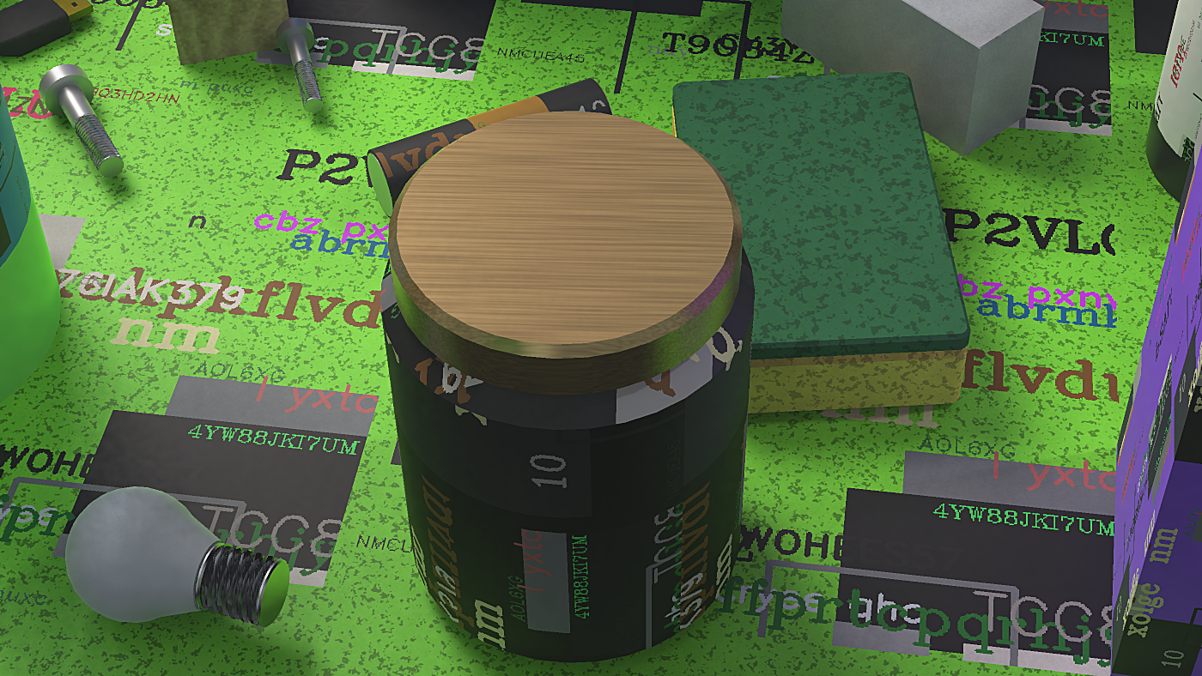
Input: What is the depth value of the sponge at (835, 238)?
Output: Approximately 0.549 m
Input: Depth to the jar at (570, 382), please.
Output: Approximately 0.418 m
Input: What's the depth to the bolt at (74, 104)?
Output: Approximately 0.616 m
Input: What's the distance to the bulb at (166, 563) from the camera position?
Output: Approximately 0.482 m
Input: 0.2 m — is the spot at pixel (1186, 313) closer than that to the camera? Answer yes or no.
Output: No
